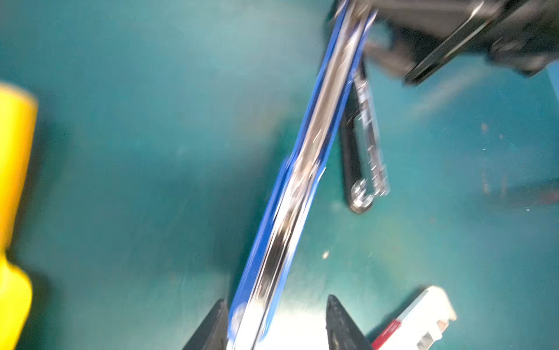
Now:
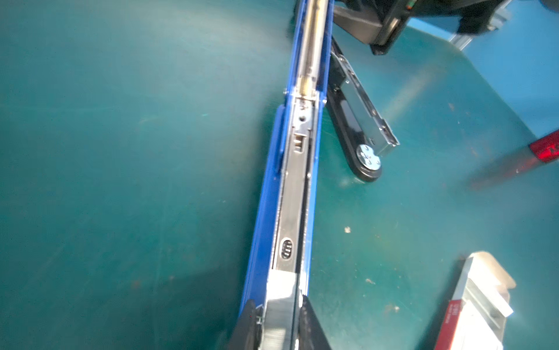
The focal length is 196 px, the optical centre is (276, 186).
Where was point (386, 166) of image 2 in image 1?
[380, 198]
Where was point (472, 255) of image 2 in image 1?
[429, 288]
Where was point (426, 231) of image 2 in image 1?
[397, 262]
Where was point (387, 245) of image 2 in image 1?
[356, 270]
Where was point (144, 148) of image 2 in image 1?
[177, 175]
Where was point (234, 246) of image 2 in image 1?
[235, 259]
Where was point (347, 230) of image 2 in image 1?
[324, 256]
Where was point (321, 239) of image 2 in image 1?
[301, 260]
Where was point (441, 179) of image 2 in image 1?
[433, 214]
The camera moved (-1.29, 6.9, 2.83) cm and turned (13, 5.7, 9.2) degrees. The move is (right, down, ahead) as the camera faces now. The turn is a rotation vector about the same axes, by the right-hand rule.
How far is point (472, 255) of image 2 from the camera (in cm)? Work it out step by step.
Same point in image 1: (429, 288)
Lens distortion: small, but non-square pixels can throw off triangulation
Estimated depth ≈ 19.2 cm
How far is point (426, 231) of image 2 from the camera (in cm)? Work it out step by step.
Same point in image 1: (397, 262)
Lens distortion: small, but non-square pixels can throw off triangulation
Estimated depth ≈ 19.0 cm
